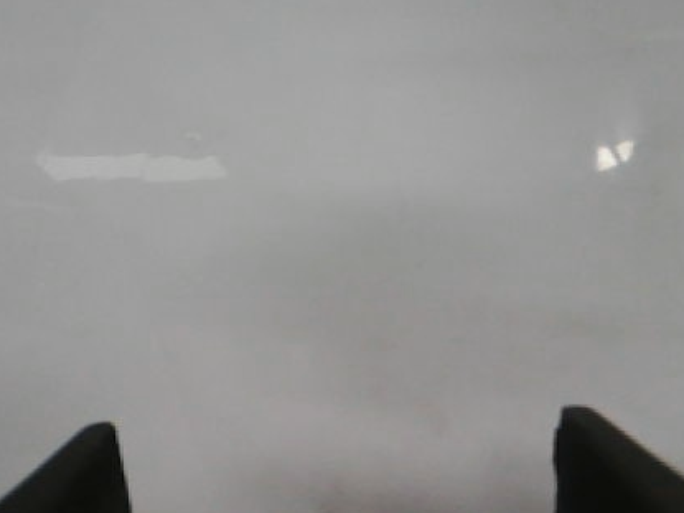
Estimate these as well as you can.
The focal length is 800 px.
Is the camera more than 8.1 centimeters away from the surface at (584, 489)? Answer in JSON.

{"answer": true}

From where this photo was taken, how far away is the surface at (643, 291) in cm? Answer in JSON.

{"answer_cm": 18}

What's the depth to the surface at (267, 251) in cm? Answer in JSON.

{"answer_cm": 21}

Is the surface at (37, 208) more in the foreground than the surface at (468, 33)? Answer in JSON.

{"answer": false}

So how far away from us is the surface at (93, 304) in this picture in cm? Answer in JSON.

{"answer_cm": 24}

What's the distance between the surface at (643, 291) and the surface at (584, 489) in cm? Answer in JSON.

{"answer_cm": 9}

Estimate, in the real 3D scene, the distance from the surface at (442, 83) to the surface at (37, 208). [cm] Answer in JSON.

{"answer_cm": 13}

